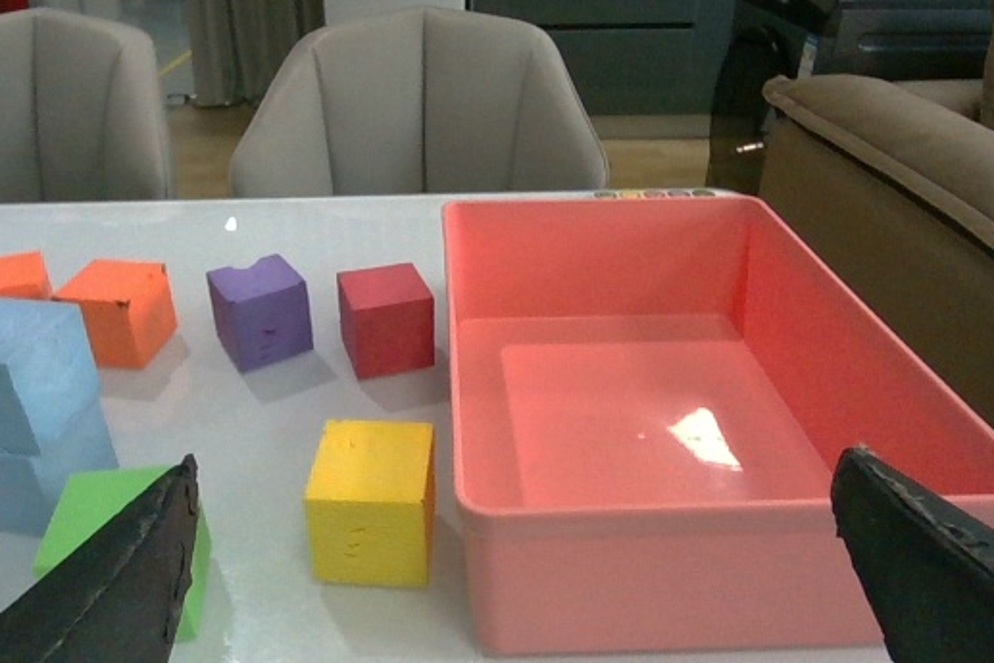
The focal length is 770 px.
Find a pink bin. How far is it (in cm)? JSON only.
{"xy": [666, 371], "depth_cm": 56.4}
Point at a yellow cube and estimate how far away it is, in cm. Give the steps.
Position in the image: (372, 475)
Edge pixels: (370, 421), (370, 583)
Size in pixels = 583 − 421 = 162 px
True size ≈ 8.4 cm
Depth = focal length × true size ÷ size in pixels = 770 × 8.4 ÷ 162 = 39.9 cm
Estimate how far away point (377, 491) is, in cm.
37.8
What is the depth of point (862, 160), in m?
1.375
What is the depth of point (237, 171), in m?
0.951
